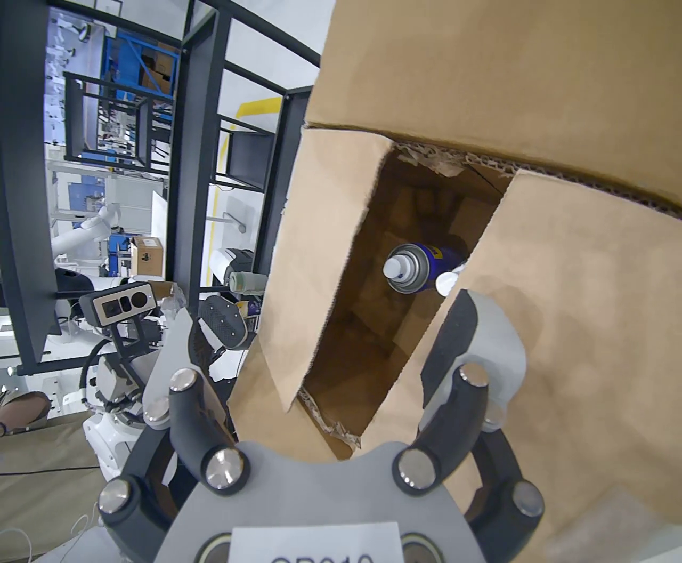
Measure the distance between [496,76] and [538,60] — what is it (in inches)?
0.68

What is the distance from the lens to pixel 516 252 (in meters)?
0.113

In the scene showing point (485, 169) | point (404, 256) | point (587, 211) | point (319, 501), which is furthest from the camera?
point (404, 256)

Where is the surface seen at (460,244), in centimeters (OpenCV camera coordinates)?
(14.0, -4.1, 27.8)

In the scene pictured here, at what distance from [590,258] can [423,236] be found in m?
0.214

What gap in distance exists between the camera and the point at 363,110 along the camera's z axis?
17.8cm

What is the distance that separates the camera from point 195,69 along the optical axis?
1.949 ft

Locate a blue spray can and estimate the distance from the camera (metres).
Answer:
[409, 267], 0.214 metres

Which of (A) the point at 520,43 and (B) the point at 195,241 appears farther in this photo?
(B) the point at 195,241

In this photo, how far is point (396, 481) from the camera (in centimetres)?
6.1

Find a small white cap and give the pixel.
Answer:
(447, 282)

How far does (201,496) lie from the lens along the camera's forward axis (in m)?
0.062

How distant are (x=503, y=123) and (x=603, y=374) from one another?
114 millimetres

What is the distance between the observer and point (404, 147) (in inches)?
6.50

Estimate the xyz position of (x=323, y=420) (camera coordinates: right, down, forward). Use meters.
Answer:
(-0.008, 0.128, 0.240)

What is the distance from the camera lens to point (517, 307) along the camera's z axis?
11.3 centimetres

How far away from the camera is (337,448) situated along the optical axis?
22.0 cm

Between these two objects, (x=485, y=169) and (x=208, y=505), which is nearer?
(x=208, y=505)

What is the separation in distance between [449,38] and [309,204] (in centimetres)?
14.2
